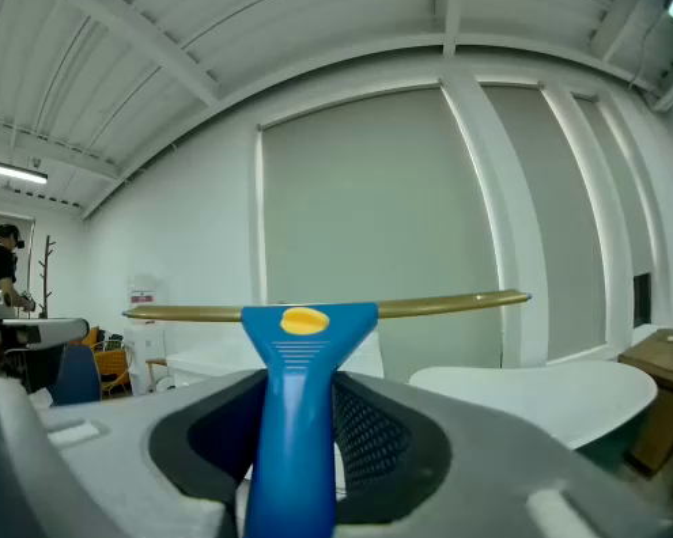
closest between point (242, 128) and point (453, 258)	Point (453, 258)
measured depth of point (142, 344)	1.24 m
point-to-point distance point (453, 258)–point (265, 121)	1.82 m
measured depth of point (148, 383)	1.20 m
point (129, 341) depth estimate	1.21 m
